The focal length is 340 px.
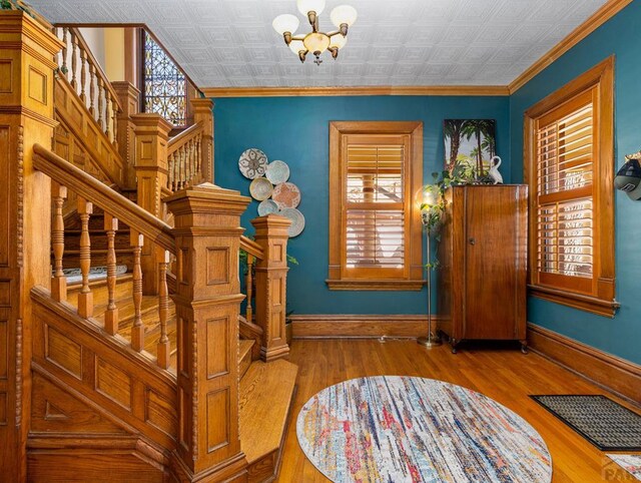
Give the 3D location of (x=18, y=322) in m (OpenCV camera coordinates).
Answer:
(-1.39, 0.37, 1.58)

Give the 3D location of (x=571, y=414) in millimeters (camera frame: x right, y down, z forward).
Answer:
(1675, 1153, 2293)

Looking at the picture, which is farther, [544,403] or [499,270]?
[499,270]

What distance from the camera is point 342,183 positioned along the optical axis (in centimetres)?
425

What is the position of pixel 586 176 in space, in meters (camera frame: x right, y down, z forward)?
(2.30, -0.56, 2.97)

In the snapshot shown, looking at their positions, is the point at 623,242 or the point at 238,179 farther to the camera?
the point at 238,179

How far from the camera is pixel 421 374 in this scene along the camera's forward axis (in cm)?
299

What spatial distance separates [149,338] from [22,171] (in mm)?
1118

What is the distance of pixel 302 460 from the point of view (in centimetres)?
182

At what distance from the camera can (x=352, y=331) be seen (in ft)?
13.7

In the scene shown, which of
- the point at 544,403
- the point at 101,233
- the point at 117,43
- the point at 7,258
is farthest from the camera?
the point at 117,43

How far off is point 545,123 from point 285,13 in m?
2.76

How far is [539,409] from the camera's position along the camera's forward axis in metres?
2.38

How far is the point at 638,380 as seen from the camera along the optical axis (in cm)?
245

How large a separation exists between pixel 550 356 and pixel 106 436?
12.2 ft

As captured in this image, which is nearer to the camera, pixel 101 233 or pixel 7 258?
pixel 7 258

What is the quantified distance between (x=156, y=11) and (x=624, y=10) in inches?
144

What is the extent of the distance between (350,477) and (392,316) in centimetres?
264

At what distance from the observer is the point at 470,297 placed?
11.6ft

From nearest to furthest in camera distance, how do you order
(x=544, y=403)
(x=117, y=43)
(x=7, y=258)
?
(x=7, y=258), (x=544, y=403), (x=117, y=43)

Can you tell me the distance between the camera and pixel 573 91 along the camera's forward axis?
307 centimetres

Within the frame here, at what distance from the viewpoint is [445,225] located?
12.5ft

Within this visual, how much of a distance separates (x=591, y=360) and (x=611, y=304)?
55 cm
